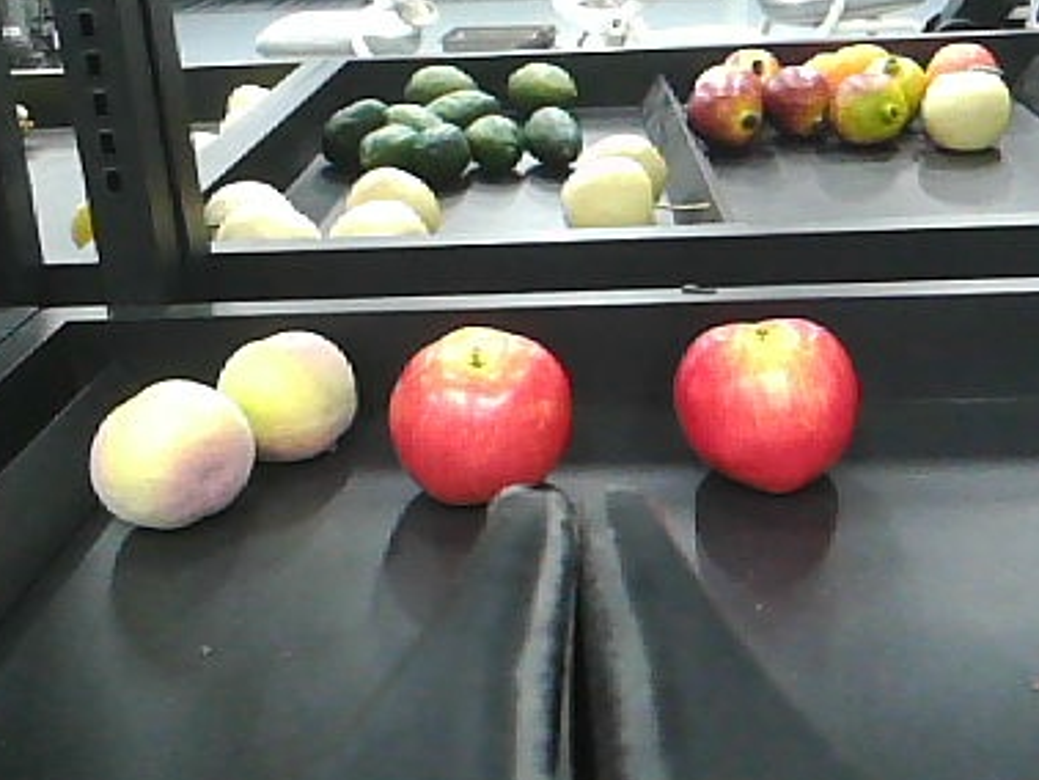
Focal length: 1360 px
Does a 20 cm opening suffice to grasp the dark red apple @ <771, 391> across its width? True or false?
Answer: True
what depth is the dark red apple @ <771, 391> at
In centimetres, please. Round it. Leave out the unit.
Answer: 70
